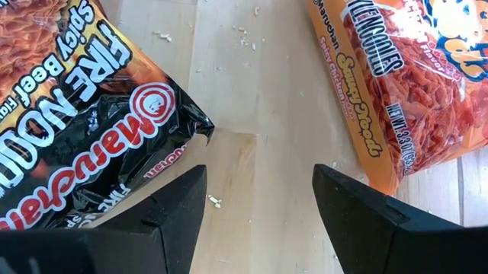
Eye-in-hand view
the 3d offset from hand to the black Fire Noodle packet seen at (69, 107) in hand frame
Options: right by 3.5 inches, down by 1.1 inches and forward by 0.6 inches | left by 3.5 inches, up by 1.1 inches and forward by 0.6 inches | left by 3.5 inches, down by 1.1 inches and forward by 0.6 inches | right by 3.5 inches, up by 1.1 inches and forward by 0.6 inches
-> left by 3.5 inches, up by 1.1 inches and forward by 0.6 inches
Figure out the three-component gripper-frame offset to the orange packet seen at (404, 84).
Options: right by 2.7 inches, down by 1.4 inches and forward by 1.0 inches | left by 2.7 inches, up by 1.4 inches and forward by 1.0 inches | right by 2.7 inches, up by 1.4 inches and forward by 1.0 inches | left by 2.7 inches, down by 1.4 inches and forward by 1.0 inches
-> right by 2.7 inches, up by 1.4 inches and forward by 1.0 inches
